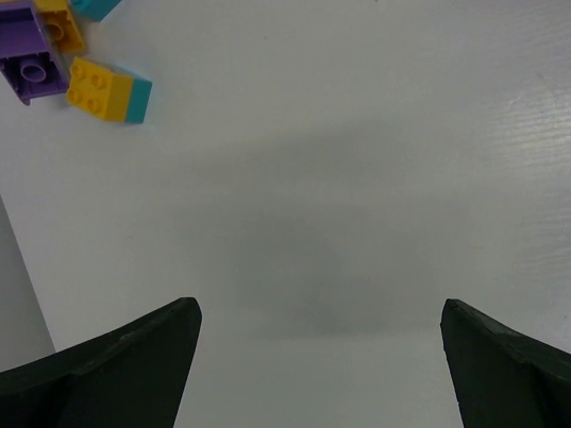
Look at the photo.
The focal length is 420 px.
<question>Would a gripper entering from the left border of the photo reach the purple lego at 28,61 sooner than one entering from the right border?</question>
<answer>yes</answer>
<question>After spinning the image a half circle, would the purple lego at 28,61 lie left or right of centre?</question>
<answer>right</answer>
<question>To centre the yellow lego at 99,90 in the frame, would a left or right pan of the camera help?</question>
<answer>left</answer>
